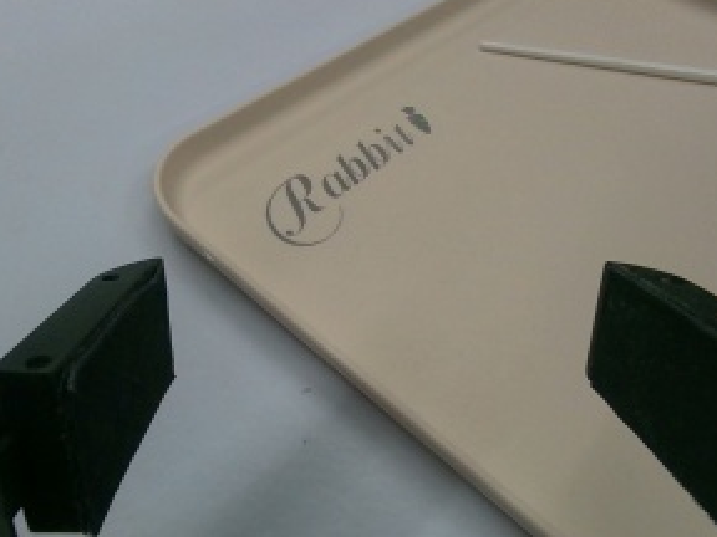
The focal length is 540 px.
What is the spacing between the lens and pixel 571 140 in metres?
0.26

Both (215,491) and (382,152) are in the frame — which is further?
(382,152)

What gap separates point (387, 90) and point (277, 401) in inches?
6.55

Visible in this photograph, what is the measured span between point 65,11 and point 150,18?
0.04 m

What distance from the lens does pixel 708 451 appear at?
7.9 centimetres

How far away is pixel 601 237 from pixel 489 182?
4.9 centimetres

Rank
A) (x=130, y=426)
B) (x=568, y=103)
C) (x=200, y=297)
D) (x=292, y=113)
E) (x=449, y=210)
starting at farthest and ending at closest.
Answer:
(x=568, y=103)
(x=292, y=113)
(x=449, y=210)
(x=200, y=297)
(x=130, y=426)

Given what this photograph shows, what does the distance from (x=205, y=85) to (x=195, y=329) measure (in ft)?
0.44

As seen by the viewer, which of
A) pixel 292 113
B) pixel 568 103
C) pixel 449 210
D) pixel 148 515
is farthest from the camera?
pixel 568 103

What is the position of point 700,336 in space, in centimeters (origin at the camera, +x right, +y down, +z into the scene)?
(4.9, 1.0, 7.9)

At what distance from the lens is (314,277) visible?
19.0 cm

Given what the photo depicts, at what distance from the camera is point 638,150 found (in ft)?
0.85

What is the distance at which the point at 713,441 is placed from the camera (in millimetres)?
78

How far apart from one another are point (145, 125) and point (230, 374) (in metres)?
0.13

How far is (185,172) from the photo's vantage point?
0.689 ft

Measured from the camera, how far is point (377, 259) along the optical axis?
19.9 centimetres

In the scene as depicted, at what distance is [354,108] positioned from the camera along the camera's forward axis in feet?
0.83

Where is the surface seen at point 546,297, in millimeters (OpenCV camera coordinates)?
(67, 10, 198)

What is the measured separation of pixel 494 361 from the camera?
0.18 metres

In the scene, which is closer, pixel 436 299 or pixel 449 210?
pixel 436 299

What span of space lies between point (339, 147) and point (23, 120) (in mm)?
136

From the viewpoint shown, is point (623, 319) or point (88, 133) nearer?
point (623, 319)

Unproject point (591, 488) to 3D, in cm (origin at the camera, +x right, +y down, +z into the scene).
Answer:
(6.6, 6.3, 15.6)
